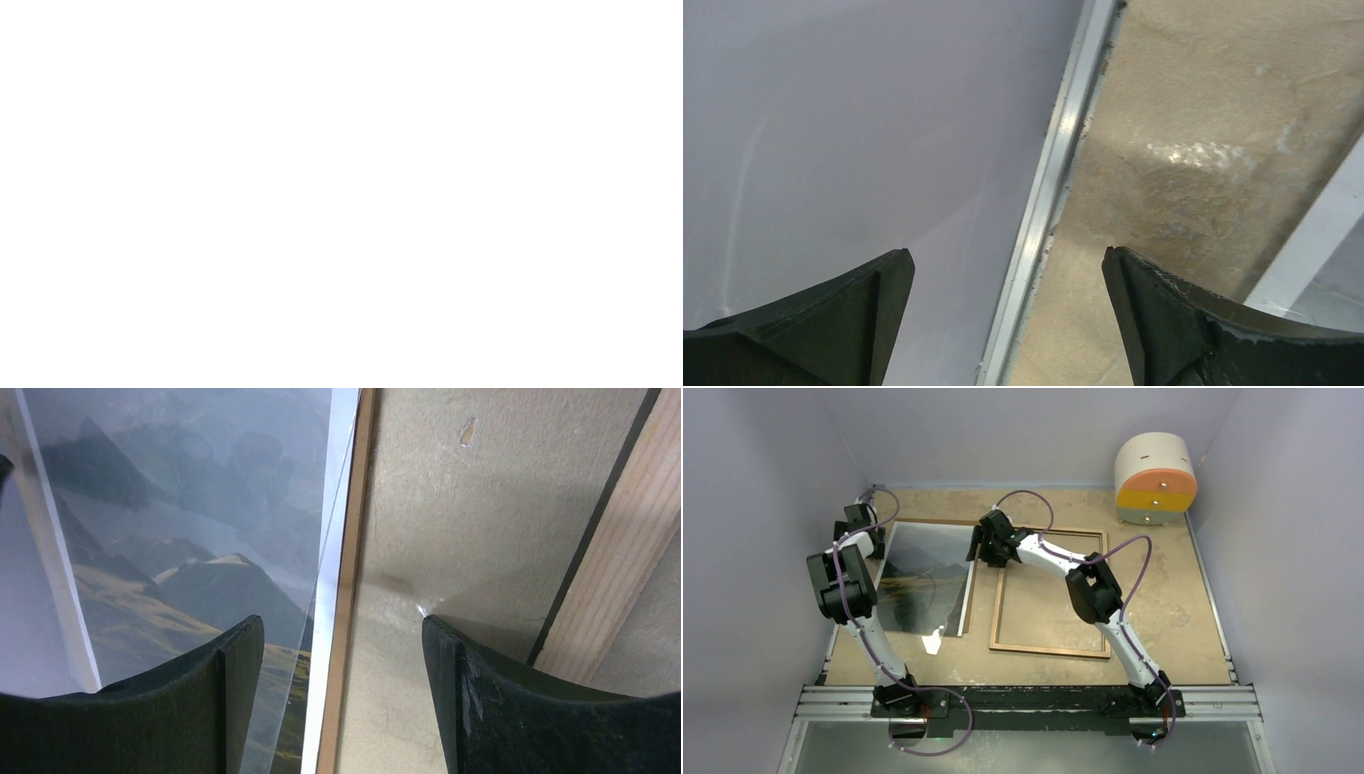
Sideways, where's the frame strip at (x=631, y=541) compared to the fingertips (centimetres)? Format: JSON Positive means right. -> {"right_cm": 8.8}
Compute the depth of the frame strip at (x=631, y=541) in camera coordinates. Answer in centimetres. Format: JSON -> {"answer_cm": 10.4}
